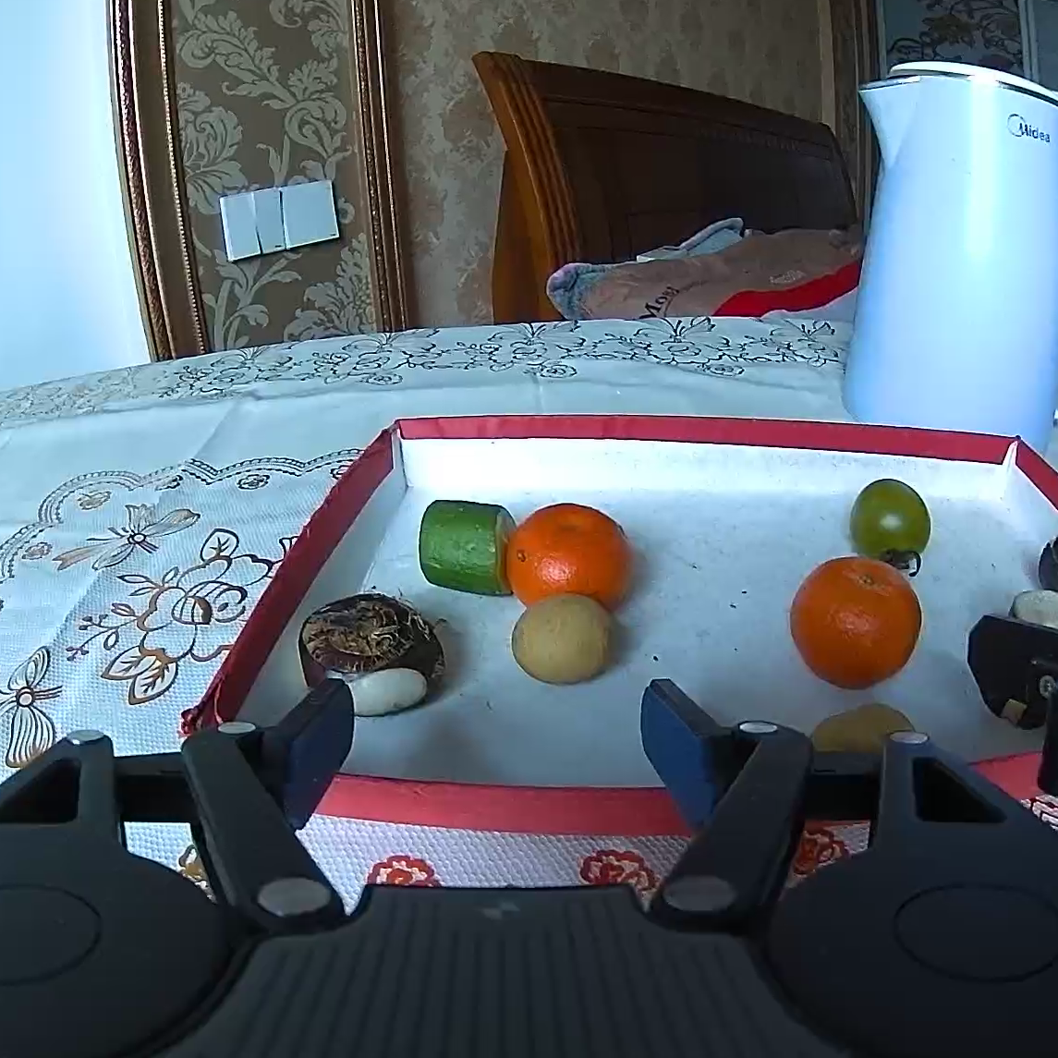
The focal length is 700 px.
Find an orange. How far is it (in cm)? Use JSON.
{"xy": [857, 614], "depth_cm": 18.7}
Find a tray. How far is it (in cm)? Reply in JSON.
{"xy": [728, 510], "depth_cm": 29.3}
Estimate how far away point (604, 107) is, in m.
1.179
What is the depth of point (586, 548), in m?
0.226
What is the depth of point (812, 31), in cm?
188.9
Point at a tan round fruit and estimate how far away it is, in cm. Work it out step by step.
Pixel: (564, 636)
Edge pixels: (512, 638), (611, 638)
Apparent span = 611 - 512 = 99 px
Actual span ~ 3.0 cm
Depth = focal length * actual span / apparent span = 700 * 3.0 / 99 = 21.2 cm
